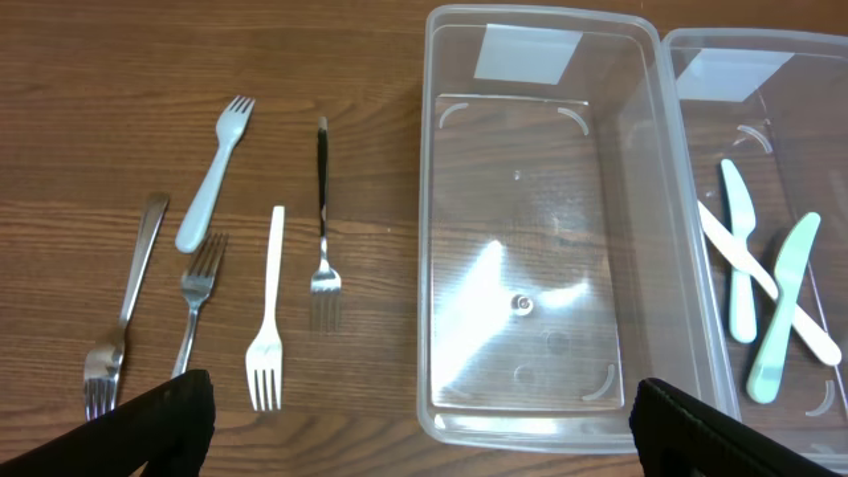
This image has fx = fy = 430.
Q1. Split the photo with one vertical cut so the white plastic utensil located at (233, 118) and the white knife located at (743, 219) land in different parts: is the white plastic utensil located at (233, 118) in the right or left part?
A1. left

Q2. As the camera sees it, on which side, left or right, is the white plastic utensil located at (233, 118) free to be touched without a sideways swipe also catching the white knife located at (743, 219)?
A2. left

